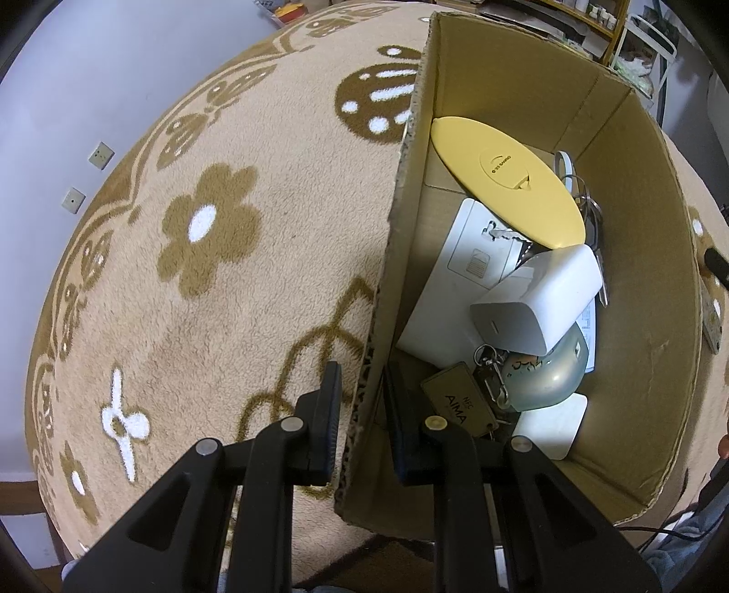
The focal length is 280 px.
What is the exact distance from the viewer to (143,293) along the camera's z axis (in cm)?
20.0

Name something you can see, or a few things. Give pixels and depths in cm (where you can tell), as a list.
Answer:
- yellow disc [501,178]: 15.4 cm
- flowered carpet [205,256]: 19.8 cm
- cardboard box [538,82]

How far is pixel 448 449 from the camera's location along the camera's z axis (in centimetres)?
6.5

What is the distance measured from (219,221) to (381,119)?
0.159 meters

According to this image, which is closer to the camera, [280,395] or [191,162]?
[280,395]

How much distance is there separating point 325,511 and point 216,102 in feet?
1.455

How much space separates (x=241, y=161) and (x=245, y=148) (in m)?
0.017

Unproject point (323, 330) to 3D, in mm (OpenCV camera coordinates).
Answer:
(-24, 21, 176)

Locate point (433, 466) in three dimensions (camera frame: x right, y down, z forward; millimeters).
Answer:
(20, 45, 64)

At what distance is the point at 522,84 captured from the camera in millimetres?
126

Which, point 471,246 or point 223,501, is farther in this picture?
point 471,246

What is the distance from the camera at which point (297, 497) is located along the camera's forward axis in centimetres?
15.7

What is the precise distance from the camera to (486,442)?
0.235ft

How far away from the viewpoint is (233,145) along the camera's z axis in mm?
223

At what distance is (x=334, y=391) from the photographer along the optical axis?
9.5 cm

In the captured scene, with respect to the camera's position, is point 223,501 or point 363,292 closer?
point 223,501

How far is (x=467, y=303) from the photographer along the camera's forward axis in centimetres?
15.4

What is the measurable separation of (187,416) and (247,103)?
0.315 metres
